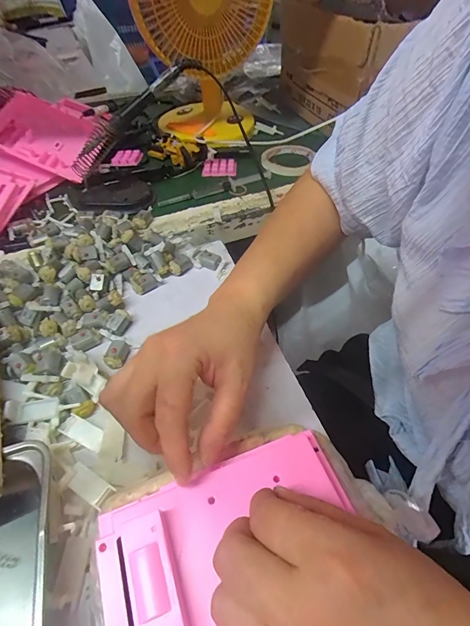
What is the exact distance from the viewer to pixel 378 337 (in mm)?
424

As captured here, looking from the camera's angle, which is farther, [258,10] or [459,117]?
[258,10]

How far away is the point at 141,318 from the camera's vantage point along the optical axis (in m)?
0.397

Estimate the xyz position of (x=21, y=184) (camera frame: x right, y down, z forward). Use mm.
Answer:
(-326, -196, 517)

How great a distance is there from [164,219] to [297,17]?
0.573 meters

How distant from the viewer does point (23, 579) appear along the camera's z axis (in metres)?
0.239

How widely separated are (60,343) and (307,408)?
0.263m

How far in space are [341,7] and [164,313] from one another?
0.739 m

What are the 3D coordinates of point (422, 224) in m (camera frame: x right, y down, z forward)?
(0.133, -0.063, 0.240)

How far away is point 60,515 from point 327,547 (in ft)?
0.707

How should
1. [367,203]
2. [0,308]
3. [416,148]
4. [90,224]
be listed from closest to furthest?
1. [416,148]
2. [367,203]
3. [0,308]
4. [90,224]

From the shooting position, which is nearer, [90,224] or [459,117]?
[459,117]

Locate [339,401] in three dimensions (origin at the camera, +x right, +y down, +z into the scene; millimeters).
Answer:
(117, 99, 378)

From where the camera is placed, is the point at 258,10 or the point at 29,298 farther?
the point at 258,10

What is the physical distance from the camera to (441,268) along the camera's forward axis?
23.4 centimetres

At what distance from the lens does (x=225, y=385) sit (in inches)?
8.82

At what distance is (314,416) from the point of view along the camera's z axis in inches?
12.36

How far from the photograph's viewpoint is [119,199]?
1.704 ft

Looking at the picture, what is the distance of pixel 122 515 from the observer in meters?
0.215

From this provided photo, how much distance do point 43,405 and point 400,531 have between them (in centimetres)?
30.8

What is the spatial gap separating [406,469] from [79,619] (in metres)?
0.300

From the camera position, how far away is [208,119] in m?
0.694

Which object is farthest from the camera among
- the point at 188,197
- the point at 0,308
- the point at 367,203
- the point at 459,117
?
the point at 188,197
